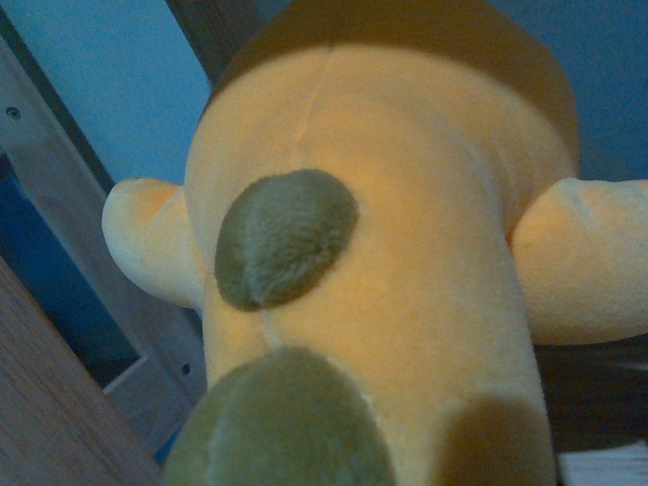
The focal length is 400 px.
Estimate the distance from the camera to the spot at pixel <529, 265>.
Answer:
9.3 centimetres, roughly.
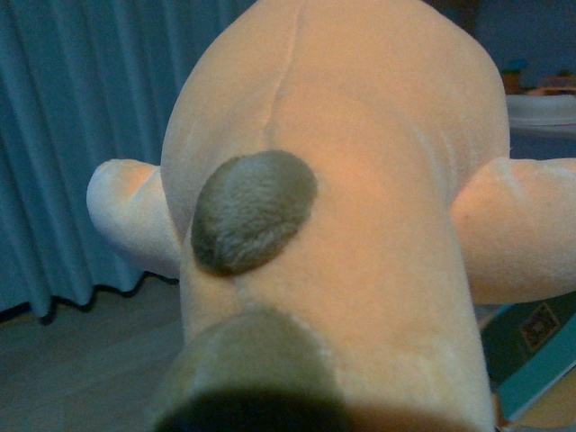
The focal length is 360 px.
Estimate the distance from the camera to the spot at pixel <84, 54>.
Answer:
95.1 centimetres, roughly.
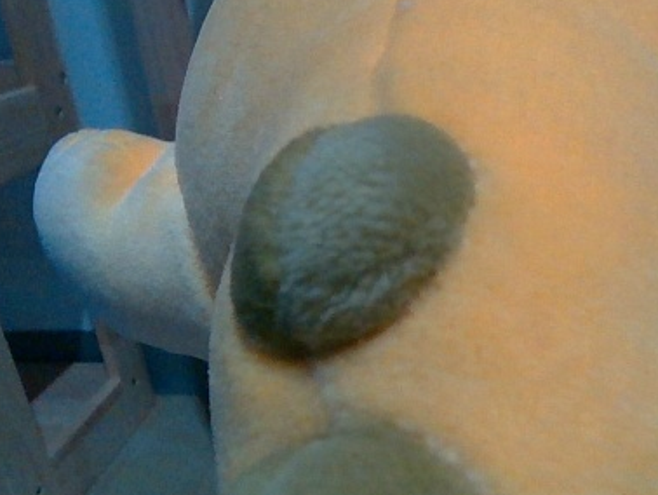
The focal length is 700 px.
Estimate the distance from the camera to the spot at pixel <23, 464>.
Answer:
81.4 centimetres, roughly.
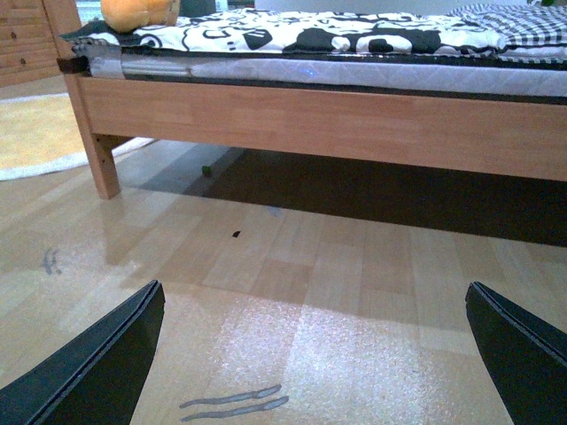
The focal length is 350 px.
Estimate the distance from the camera to the spot at pixel <517, 350>.
Answer:
8.1 centimetres, roughly.
